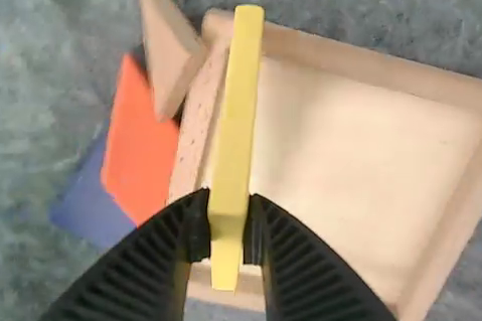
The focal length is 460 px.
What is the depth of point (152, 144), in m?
0.18
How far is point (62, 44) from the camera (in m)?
0.18
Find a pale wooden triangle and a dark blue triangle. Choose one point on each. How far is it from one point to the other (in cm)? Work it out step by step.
Pale wooden triangle: pixel (168, 44), depth: about 16.1 cm
Dark blue triangle: pixel (89, 201), depth: about 18.9 cm
Gap in the image plane: about 7.0 cm
Depth gap = 18.9 - 16.1 = 2.8 cm
Straight-line distance = sqrt(gap in the image plane^2 + depth gap^2) = sqrt(7.0^2 + 2.8^2) = 7.5 cm
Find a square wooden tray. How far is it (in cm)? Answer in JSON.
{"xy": [370, 69], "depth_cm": 16.5}
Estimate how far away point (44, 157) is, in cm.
19.2
